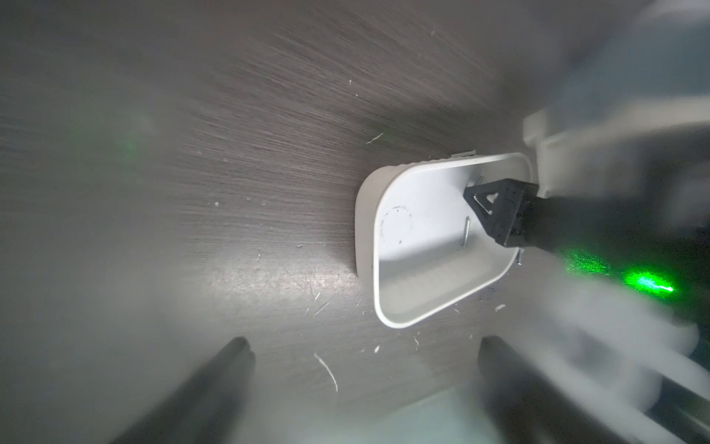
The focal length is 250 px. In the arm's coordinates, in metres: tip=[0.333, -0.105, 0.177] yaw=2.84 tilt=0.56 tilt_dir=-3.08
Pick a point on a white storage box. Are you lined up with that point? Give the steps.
White storage box: at (420, 272)
Where the gripper would land: (269, 231)
Error right in the picture ≈ 0.184 m
Error up in the picture ≈ -0.082 m
Picture right, in the arm's axes = (cos(yaw), sin(yaw)) = (cos(2.84), sin(2.84)) = (-0.955, 0.297)
Picture up, in the arm's axes = (-sin(yaw), cos(yaw)) = (-0.297, -0.955)
Move = error right · picture right + error up · picture up = 0.184 · (-0.955, 0.297) + (-0.082) · (-0.297, -0.955) = (-0.151, 0.133) m
Goal = tip + move = (0.333, -0.105) + (-0.151, 0.133) = (0.182, 0.028) m
Distance to move = √((-0.151)² + 0.133²) = 0.201 m
Lined up (within 0.02 m)? 0.201 ≥ 0.02, so no
